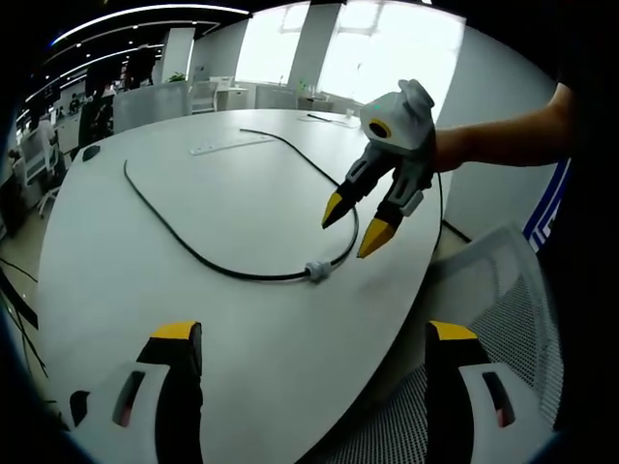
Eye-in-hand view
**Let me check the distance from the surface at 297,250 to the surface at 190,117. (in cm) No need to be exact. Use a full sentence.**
The estimated distance from the surface at 190,117 to the surface at 297,250 is 99 centimeters.

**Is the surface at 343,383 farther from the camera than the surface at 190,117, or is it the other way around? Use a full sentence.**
For the surface at 343,383 versus the surface at 190,117, the deeper object is the surface at 190,117.

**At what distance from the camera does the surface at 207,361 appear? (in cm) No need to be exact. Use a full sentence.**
In this image, the depth of the surface at 207,361 is roughly 15 centimeters.

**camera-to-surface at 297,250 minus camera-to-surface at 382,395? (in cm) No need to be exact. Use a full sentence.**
The surface at 297,250 is farther from the camera than the surface at 382,395 by 12 centimeters.

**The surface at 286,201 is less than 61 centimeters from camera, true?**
Yes

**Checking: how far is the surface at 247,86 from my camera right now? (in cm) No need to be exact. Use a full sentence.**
The surface at 247,86 lies at roughly 340 centimeters from the camera.

